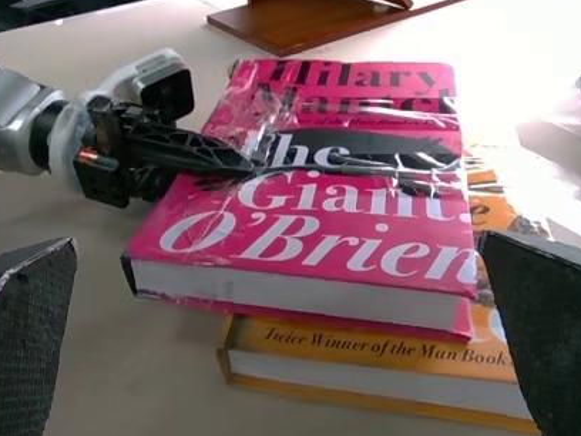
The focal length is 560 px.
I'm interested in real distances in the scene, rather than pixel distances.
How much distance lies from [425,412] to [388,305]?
0.195 ft

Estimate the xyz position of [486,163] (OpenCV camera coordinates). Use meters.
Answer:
(0.109, -0.031, 0.327)

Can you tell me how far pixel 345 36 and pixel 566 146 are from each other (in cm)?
29.6

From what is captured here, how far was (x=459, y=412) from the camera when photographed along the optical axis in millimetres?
250

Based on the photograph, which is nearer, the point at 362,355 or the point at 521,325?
the point at 521,325

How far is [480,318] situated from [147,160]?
186 millimetres

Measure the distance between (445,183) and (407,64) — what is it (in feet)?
0.46

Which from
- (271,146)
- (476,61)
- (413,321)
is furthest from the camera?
(476,61)

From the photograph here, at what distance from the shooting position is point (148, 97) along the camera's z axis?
0.34 meters

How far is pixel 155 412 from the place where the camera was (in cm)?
26.0

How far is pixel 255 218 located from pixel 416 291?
7.9 centimetres

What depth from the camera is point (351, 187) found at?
0.902ft

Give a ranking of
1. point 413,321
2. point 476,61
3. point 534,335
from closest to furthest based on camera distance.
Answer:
point 534,335
point 413,321
point 476,61

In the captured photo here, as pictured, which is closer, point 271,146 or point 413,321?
point 413,321

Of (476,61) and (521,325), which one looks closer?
(521,325)

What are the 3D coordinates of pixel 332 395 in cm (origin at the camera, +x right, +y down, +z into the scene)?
(1.8, 8.0, 26.1)

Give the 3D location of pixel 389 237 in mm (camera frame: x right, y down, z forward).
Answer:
(41, 8, 245)

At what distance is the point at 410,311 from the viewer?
22.8 cm

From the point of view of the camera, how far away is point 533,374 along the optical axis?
0.09 meters

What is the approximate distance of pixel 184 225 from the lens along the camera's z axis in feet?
0.85

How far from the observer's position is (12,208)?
0.39 m

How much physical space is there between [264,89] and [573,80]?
317 millimetres

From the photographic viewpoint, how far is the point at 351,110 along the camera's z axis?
0.34m
